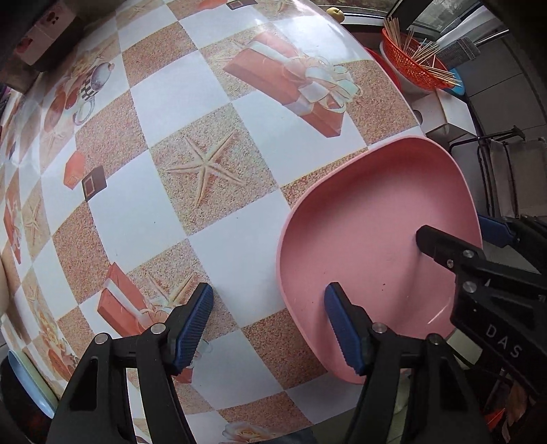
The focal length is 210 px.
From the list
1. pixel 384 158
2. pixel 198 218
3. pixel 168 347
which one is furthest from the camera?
pixel 198 218

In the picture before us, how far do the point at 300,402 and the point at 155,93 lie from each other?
26.1 cm

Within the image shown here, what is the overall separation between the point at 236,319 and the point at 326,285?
0.06 meters

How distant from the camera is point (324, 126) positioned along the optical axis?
114mm

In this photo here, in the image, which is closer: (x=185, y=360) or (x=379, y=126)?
(x=185, y=360)

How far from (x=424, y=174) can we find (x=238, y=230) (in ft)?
0.40

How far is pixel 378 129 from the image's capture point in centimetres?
11.4

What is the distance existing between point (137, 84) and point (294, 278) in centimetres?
17.8

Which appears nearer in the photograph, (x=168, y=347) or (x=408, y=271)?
(x=168, y=347)

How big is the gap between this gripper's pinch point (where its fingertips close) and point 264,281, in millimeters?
12

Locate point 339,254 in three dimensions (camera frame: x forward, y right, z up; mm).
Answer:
(112, 40, -12)

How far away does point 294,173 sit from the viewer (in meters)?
0.12

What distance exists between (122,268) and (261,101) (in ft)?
0.46

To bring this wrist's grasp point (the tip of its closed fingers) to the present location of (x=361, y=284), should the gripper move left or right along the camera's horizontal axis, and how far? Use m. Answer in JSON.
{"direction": "right", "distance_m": 0.056}

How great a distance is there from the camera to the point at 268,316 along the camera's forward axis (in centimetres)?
12.2

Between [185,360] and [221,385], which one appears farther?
[221,385]

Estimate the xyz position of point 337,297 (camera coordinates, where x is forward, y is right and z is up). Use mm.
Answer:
(93, 33, -31)

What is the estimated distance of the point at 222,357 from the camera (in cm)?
12.3

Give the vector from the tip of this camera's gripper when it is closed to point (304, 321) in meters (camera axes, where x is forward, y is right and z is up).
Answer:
(-0.029, 0.019, -0.012)

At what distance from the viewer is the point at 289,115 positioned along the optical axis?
11.3cm

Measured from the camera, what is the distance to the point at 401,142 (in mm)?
88

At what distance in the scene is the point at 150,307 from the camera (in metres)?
0.12

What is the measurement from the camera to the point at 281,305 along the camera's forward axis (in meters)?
0.12

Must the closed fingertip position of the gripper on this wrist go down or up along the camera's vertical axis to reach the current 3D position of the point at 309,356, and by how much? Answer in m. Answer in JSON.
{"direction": "down", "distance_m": 0.051}

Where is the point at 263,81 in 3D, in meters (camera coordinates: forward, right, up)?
(0.111, -0.003, 0.098)

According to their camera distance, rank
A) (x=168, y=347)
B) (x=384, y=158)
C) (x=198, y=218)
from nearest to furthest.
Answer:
(x=168, y=347), (x=384, y=158), (x=198, y=218)

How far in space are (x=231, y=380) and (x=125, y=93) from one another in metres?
0.23
